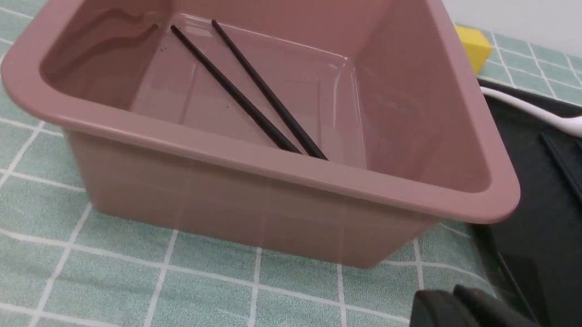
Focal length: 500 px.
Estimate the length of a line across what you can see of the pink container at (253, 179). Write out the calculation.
Actual span ≈ 20.3 cm
Edges: (64, 132), (498, 132)
Apparent span = 498 - 64 = 434 px
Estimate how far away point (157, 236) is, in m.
0.266
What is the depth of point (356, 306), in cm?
26.8
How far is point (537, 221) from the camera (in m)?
0.354
